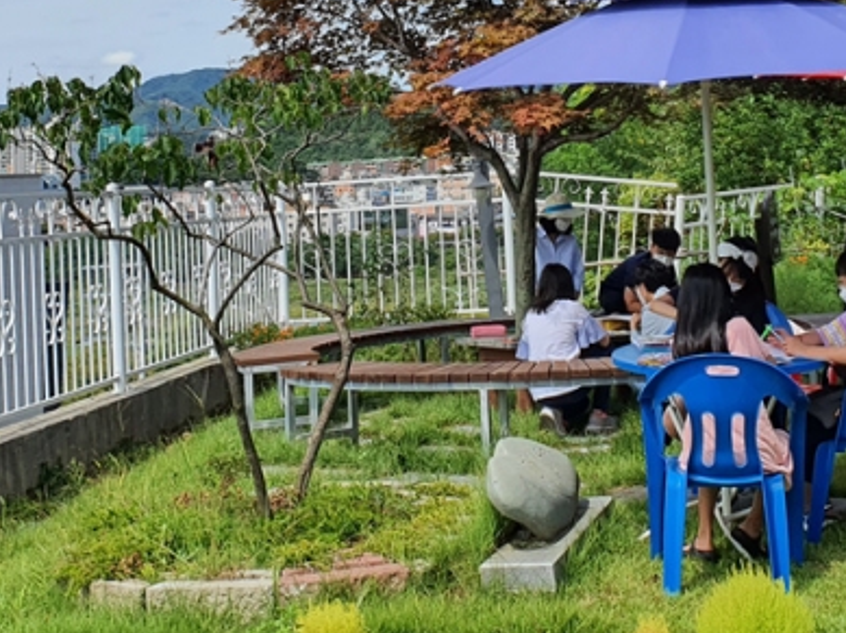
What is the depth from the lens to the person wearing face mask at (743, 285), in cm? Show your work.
Opposite edges: (738, 237), (760, 335)
Physical span across the view: about 39.5 cm
Span in pixels = sqrt((760 - 738)^2 + (335 - 237)^2) = 100 px
Focal length: about 1580 px
Depth = focal length * physical span / span in pixels = 1580 * 39.5 / 100 = 624.1 cm
